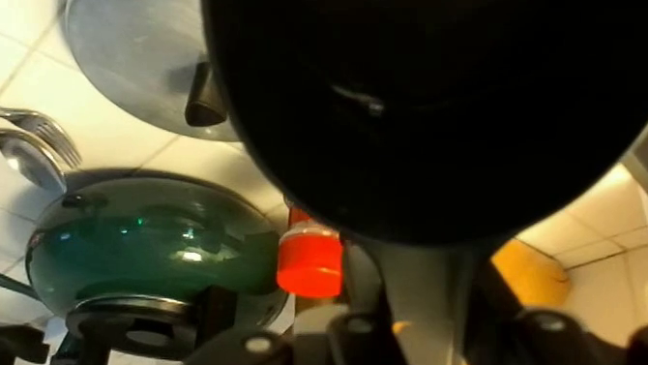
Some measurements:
The spot at (60, 23) and the spot at (193, 239): distance (millimeters)? Leave out the unit.
188
Could you estimate how far the spot at (198, 64) is from the camera (millimeters)? Leave out the unit.
392
The spot at (627, 355) is how far from the camera (millimeters)? Leave out the unit.
124
